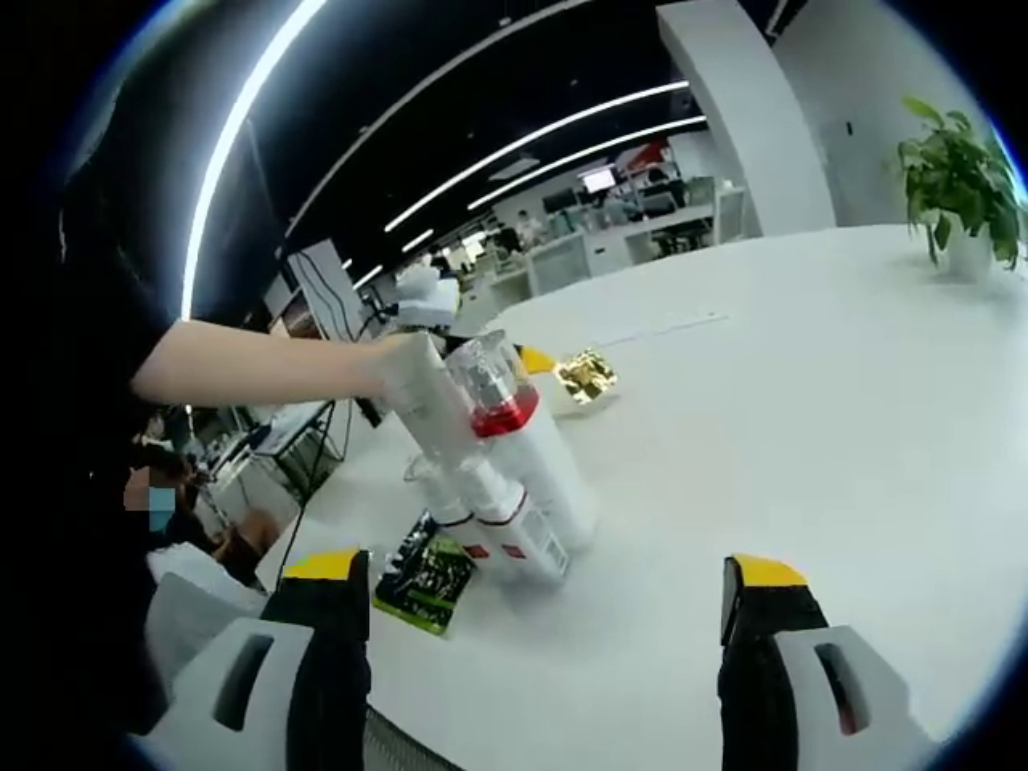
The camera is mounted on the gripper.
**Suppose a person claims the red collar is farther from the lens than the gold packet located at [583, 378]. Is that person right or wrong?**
wrong

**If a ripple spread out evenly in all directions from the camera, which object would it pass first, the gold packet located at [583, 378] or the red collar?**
the red collar

